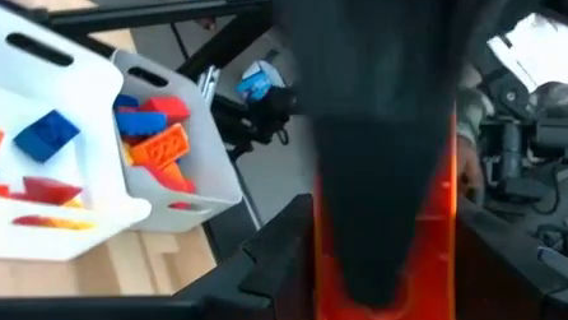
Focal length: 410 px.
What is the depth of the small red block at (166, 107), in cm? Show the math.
Physical span ≈ 5.2 cm
Edges: (149, 99), (186, 118)
Apparent span = sqrt((186 - 149)^2 + (118 - 99)^2) = 42 px
Depth = focal length * physical span / apparent span = 410 * 5.2 / 42 = 50.8 cm
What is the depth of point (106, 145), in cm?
40.6
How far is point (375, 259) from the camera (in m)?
0.078
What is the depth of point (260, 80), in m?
3.139
